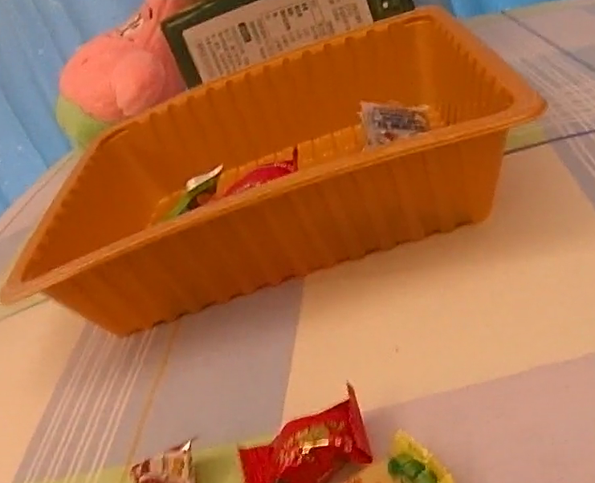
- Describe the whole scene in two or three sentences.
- An orange plastic tray with ribbed sides sits on a covered table with a few small wrapped items inside it. More wrapped candies, including a red one and a yellow one, lie in front of it. Behind the tray are a pink and green plush toy, a dark green object with a printed label, and a blue curtain-like backdrop.
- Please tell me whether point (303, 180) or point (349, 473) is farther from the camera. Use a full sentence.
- Of point (303, 180) and point (349, 473), the camera is farther from point (303, 180).
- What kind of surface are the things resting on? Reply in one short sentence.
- They are on a table covered with a pale checked or striped cloth.
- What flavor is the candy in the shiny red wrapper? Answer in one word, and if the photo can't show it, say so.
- Unknown
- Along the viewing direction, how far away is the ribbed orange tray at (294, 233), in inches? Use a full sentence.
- Looking through the camera, the ribbed orange tray at (294, 233) is about 11.0 inches away.
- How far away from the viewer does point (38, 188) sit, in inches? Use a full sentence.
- Measured from the camera, point (38, 188) is 28.4 inches away.
